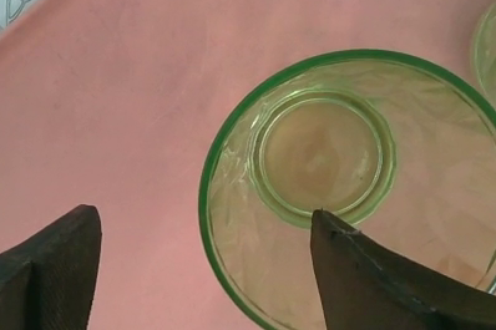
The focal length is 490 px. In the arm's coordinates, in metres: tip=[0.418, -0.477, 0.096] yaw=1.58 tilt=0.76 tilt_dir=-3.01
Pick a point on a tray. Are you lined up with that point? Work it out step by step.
Tray: pixel (119, 106)
Where the gripper would land if it went straight down: (225, 178)
Gap right in the image ≈ -0.049 m
Gap up in the image ≈ 0.033 m
Image right, in the arm's axes = (cos(yaw), sin(yaw)) = (cos(1.58), sin(1.58)) = (-0.009, 1.000)
Image up, in the arm's axes = (-sin(yaw), cos(yaw)) = (-1.000, -0.009)
Move = gap right × image right + gap up × image up = -0.049 × (-0.009, 1.000) + 0.033 × (-1.000, -0.009) = (-0.033, -0.049) m
Target = tip + move = (0.418, -0.477) + (-0.033, -0.049) = (0.385, -0.526) m
Length of the move = √((-0.033)² + (-0.049)²) = 0.059 m
Lined up (within 0.02 m)? 0.059 ≥ 0.02, so no
